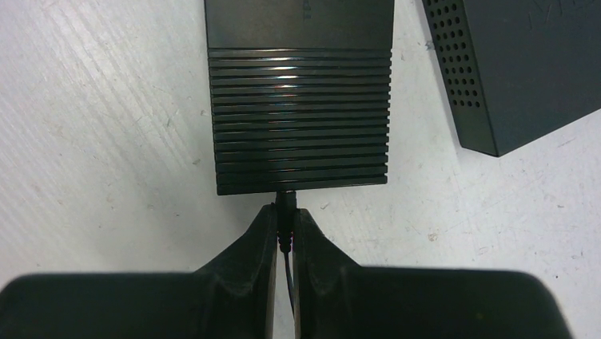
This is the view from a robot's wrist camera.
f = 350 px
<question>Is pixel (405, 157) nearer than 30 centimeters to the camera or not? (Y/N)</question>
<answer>Y</answer>
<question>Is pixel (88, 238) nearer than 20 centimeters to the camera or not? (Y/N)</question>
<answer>Y</answer>
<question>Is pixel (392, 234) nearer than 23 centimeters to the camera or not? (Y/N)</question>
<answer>Y</answer>
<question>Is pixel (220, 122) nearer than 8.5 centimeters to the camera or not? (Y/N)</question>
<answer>N</answer>
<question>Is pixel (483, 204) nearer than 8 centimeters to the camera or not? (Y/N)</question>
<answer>N</answer>
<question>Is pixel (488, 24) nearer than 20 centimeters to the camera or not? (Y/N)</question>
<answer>Y</answer>
